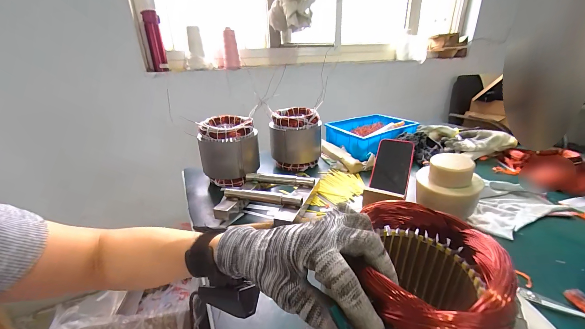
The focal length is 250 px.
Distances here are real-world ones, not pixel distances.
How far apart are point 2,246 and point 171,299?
0.92m

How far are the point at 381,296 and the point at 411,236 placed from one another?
0.12m

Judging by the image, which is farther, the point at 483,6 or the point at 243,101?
the point at 483,6

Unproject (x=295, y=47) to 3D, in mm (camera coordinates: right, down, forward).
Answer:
(14, -592, 1252)

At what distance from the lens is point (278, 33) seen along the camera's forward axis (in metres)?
1.12

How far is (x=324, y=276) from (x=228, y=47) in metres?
1.09

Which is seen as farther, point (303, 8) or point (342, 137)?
point (303, 8)

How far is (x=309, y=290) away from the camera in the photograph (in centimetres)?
19.1

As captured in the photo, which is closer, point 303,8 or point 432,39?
point 303,8

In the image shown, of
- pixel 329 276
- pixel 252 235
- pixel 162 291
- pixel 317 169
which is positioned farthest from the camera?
pixel 162 291

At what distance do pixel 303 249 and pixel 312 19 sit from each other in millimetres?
1147

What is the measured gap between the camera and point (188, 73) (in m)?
1.06

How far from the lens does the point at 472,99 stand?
5.224 ft

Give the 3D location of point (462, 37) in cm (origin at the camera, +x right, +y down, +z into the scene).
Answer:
(115.8, -86.5, 168.2)

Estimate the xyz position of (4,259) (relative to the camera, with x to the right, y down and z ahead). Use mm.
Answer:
(-242, 80, 208)

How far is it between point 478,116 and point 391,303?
5.937 feet

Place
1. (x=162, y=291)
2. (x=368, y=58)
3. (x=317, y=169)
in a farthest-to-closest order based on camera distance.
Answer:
(x=368, y=58), (x=162, y=291), (x=317, y=169)

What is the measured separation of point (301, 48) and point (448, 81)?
1104 mm

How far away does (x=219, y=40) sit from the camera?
3.469 ft

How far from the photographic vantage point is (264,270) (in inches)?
7.92

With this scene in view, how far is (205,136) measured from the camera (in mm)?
604

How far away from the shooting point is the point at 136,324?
64.2 cm

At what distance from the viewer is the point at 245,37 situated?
123.3 centimetres
